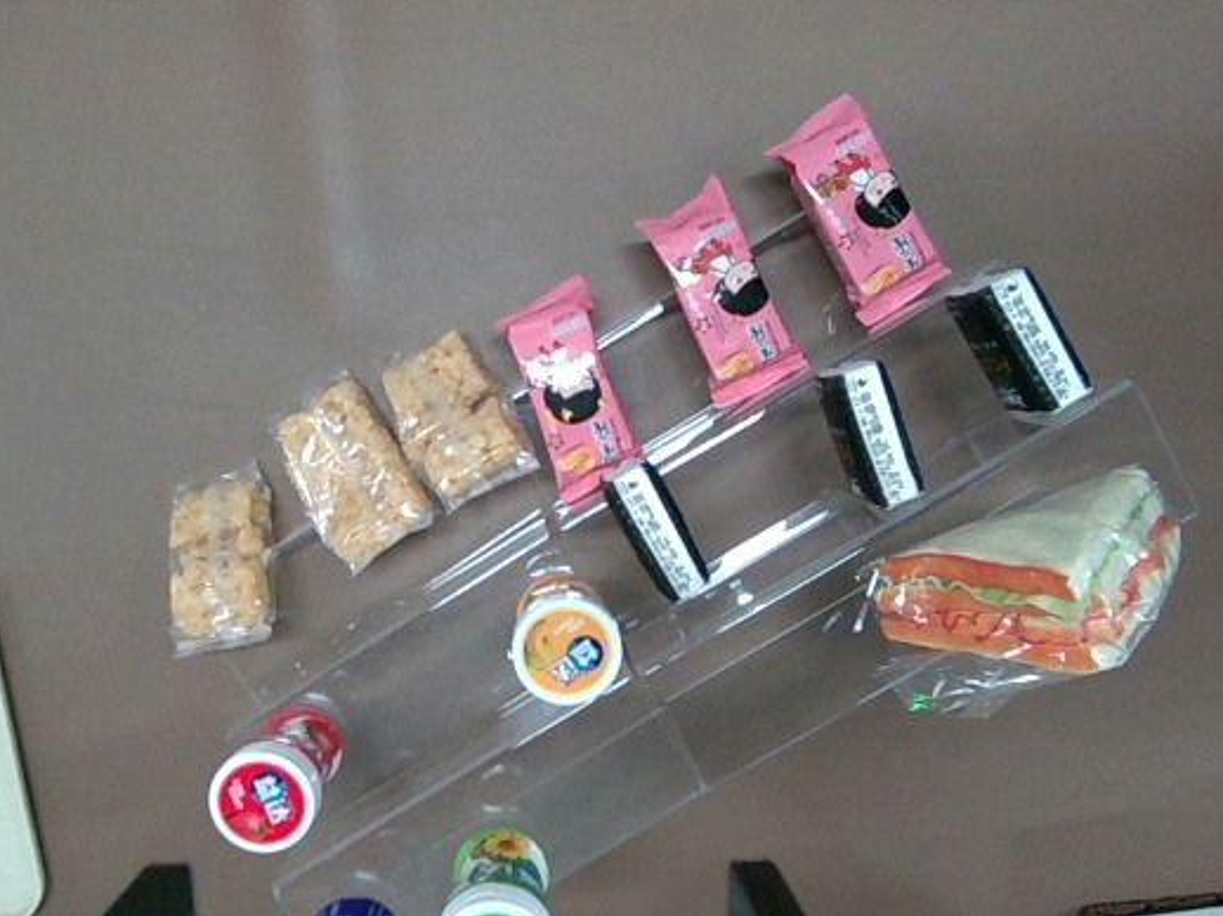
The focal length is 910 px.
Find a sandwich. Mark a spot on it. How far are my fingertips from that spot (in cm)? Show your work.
Where the fingertips would meet: pixel (470, 871), depth ≈ 15.5 cm
Sandwich: pixel (1054, 581), depth ≈ 36.5 cm
Forward = object depth − fingertip depth = 36.5 − 15.5 = 21.0 cm
Right of the fingertips ≈ 22.2 cm
Down from the fingertips ≈ -4.4 cm
Straight-line distance = √(forward² + right² + down²) = √(21.0² + 22.2² + (-4.4)²) = 30.9 cm
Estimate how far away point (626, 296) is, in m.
0.592
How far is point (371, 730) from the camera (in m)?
0.633
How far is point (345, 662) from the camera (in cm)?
62.6
